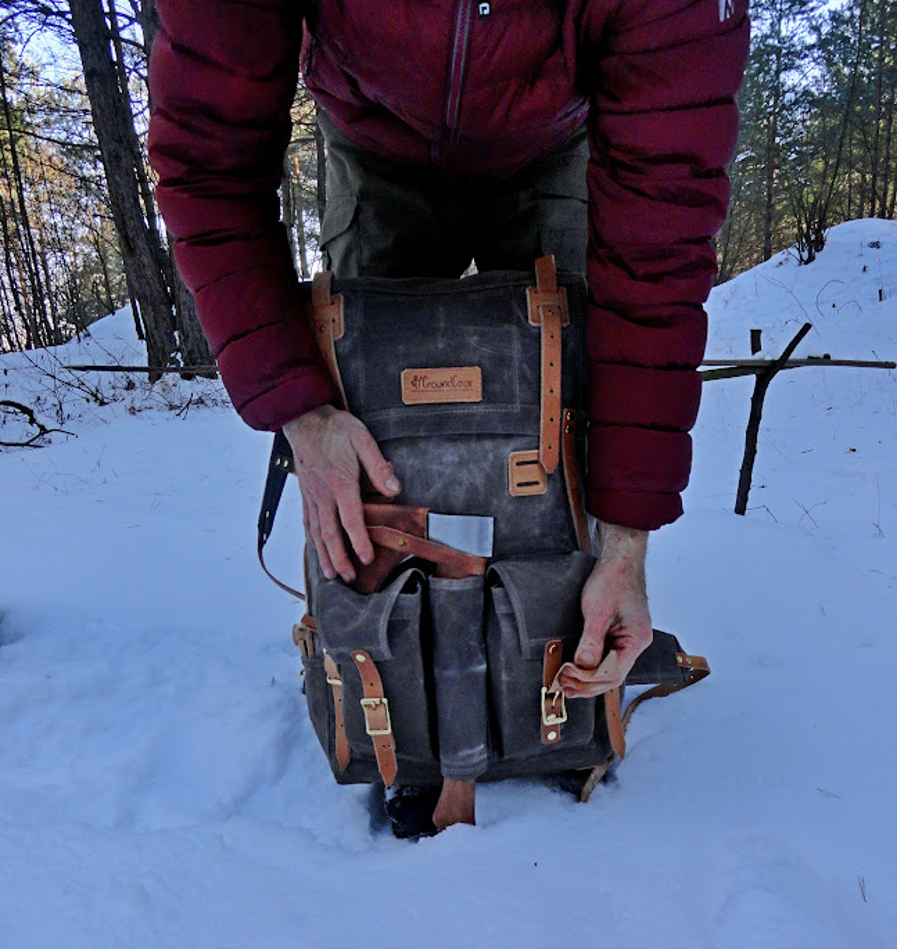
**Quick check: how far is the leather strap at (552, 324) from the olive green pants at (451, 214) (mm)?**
257 mm

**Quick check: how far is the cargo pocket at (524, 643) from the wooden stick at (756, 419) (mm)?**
1101 mm

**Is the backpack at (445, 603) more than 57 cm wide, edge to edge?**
no

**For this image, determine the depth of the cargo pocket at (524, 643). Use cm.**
75.1 cm

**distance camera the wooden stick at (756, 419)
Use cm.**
164.6 cm

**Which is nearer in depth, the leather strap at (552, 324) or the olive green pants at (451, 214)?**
the leather strap

